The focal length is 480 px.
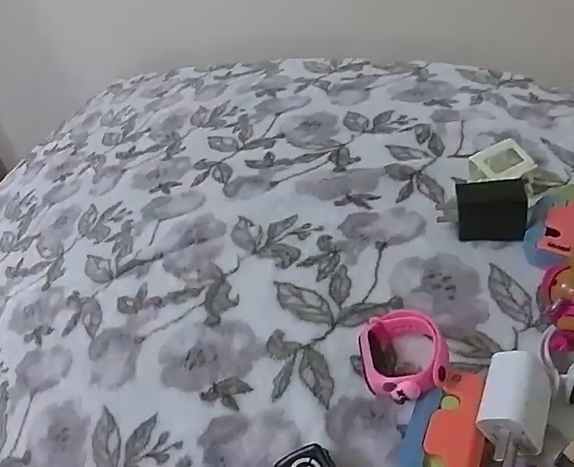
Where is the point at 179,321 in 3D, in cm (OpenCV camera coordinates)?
(-8.3, 6.2, 35.1)

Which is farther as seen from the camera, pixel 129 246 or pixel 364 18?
pixel 364 18

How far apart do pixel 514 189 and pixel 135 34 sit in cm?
76.8

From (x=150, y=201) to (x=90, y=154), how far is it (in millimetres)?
216

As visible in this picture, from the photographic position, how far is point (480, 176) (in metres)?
0.372

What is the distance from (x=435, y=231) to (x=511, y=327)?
104 millimetres

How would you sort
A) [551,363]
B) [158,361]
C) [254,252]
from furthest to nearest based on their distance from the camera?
[254,252] → [158,361] → [551,363]

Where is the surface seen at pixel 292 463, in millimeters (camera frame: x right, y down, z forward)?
(0, 115, 221)

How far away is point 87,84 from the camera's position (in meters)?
0.971

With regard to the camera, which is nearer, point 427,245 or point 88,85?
point 427,245

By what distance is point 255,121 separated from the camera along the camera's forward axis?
0.558m

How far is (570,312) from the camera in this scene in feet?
0.769

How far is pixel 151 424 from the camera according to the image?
0.951 feet

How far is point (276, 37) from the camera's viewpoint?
2.327 feet

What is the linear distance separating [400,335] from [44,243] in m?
0.414

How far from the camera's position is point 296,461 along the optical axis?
22.2 cm

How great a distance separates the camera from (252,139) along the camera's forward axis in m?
0.526

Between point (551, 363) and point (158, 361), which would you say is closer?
point (551, 363)

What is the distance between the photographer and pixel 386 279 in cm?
33.2

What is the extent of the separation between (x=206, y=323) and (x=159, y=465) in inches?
4.31

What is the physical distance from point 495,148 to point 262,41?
0.473 m

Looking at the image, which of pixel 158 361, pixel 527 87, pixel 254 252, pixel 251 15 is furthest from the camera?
pixel 251 15

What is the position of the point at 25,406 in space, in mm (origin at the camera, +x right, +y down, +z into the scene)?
(-223, 121, 334)
